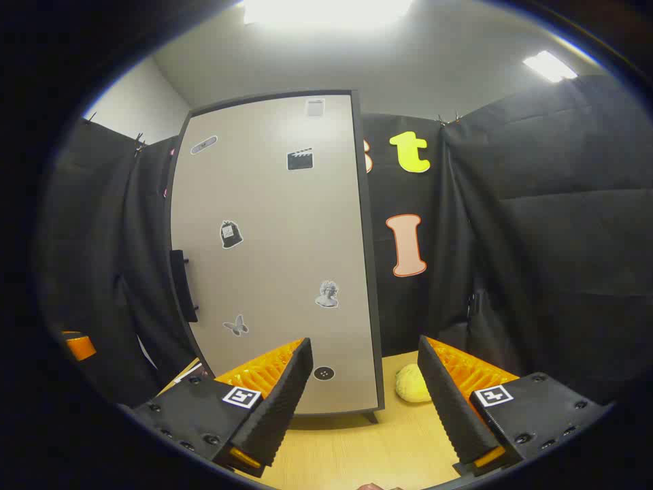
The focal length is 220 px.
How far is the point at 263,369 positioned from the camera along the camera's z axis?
3.83 inches

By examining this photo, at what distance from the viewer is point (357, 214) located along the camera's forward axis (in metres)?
0.357

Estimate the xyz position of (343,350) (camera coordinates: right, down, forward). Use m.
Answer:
(0.024, 0.226, 0.370)

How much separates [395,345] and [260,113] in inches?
48.98

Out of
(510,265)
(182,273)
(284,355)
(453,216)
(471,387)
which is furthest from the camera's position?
(453,216)

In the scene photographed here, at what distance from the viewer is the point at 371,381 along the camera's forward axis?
0.375m

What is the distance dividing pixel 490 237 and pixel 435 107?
0.981 meters

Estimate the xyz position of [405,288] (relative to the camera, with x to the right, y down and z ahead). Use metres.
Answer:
(0.386, 0.246, 1.009)

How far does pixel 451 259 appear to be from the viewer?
2.758 feet

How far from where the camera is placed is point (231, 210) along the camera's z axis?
0.359 meters

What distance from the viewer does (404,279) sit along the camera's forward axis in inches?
39.75

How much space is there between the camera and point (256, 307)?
365 millimetres

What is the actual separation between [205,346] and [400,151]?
3.954 feet

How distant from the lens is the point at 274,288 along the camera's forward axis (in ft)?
1.194

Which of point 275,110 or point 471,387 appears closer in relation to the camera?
point 471,387

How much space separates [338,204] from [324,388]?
426 millimetres

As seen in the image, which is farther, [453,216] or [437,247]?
[437,247]

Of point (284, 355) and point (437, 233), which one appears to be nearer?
point (284, 355)

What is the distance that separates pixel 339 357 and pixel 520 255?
636 millimetres

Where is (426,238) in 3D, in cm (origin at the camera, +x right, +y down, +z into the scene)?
(49.2, -3.8, 99.1)

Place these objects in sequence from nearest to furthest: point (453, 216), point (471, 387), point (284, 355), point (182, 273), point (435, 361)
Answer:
point (471, 387)
point (435, 361)
point (284, 355)
point (182, 273)
point (453, 216)

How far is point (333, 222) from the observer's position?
359 millimetres

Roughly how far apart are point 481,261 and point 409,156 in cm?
70.9
